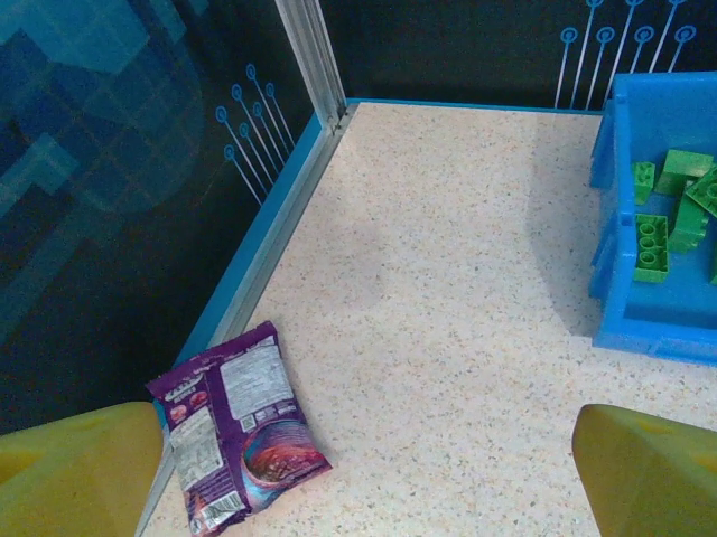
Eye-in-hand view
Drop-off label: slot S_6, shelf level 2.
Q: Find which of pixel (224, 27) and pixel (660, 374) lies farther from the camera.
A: Pixel (224, 27).
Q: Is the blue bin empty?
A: No, there are green blocks in it.
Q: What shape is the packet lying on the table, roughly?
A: Roughly rectangular
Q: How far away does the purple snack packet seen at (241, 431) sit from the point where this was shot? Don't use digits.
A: Fifteen inches.
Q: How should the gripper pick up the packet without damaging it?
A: Grip it gently, without crushing it
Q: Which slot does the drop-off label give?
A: The label gives slot S_6.
